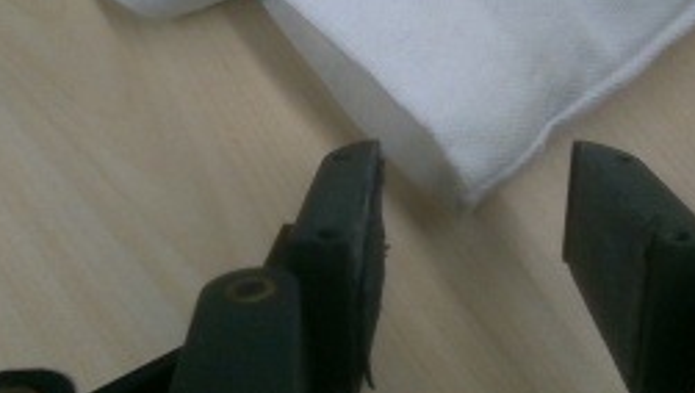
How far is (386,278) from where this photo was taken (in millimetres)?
131

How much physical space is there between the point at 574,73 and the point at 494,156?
26 mm

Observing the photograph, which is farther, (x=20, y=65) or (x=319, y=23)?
(x=20, y=65)

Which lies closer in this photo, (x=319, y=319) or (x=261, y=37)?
(x=319, y=319)

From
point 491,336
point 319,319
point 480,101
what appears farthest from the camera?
point 491,336

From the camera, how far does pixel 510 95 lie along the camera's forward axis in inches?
4.27

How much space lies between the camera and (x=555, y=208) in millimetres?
130

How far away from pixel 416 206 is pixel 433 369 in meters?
0.034

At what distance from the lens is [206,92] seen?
140 mm

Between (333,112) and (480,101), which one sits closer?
(480,101)

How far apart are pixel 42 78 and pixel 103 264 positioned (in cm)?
4.5

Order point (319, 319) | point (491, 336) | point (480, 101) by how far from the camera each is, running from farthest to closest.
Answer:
point (491, 336) → point (480, 101) → point (319, 319)

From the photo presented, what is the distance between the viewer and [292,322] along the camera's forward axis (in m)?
0.065

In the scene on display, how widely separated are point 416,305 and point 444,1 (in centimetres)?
6.4

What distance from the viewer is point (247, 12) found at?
0.466 ft

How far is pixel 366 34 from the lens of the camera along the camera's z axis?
0.112 meters

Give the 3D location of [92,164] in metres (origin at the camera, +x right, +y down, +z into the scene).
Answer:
(-0.056, -0.007, 0.140)

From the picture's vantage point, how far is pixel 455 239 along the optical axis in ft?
0.429

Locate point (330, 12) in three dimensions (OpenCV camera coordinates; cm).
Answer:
(-0.3, -3.5, 11.4)

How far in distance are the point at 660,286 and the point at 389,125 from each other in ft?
0.192

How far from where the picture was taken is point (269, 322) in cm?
6.5

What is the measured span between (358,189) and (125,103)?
0.260ft

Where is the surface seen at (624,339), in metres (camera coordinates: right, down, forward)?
(0.035, 0.018, 0.074)
